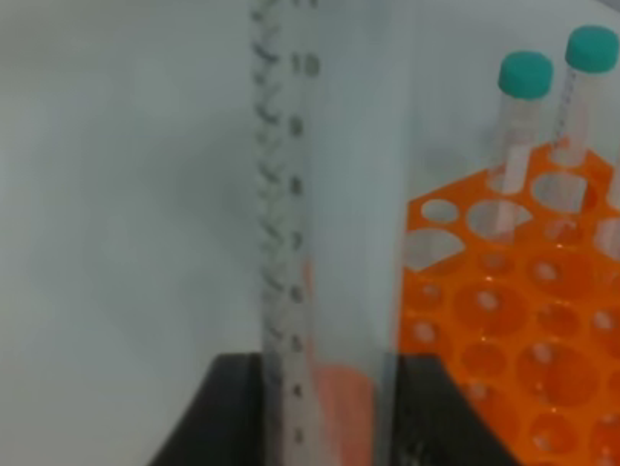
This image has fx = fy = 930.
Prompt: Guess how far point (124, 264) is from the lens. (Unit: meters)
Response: 0.456

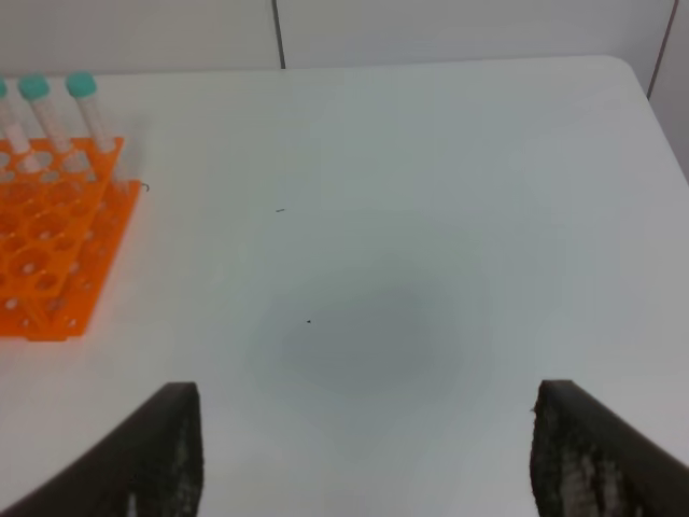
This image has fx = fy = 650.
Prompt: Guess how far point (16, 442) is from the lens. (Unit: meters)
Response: 0.402

